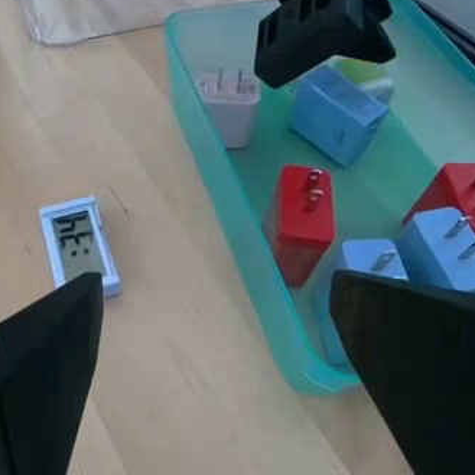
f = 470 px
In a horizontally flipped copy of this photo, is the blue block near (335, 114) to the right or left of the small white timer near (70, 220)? left
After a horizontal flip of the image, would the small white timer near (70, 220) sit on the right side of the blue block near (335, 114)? yes
